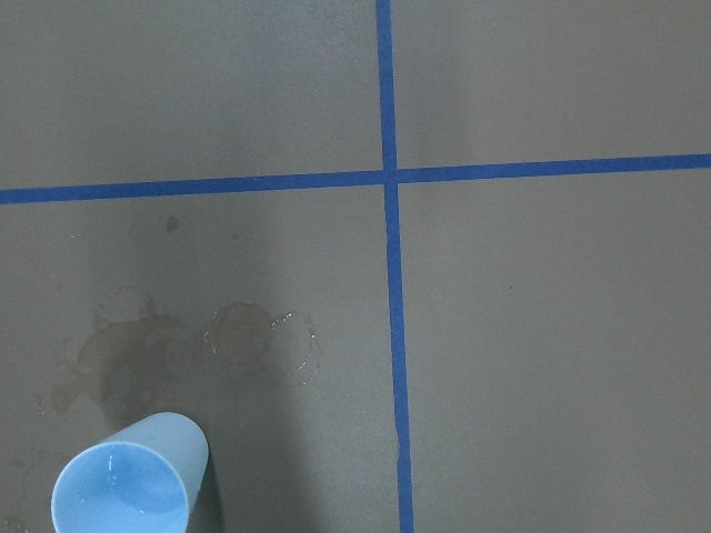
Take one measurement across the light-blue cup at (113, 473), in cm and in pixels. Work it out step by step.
Actual size ≈ 8.1 cm
Edge pixels: (60, 473), (202, 473)
Apparent size = 202 − 60 = 142 px
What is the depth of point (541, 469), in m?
0.38
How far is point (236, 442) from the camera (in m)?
0.37
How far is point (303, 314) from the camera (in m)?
0.37
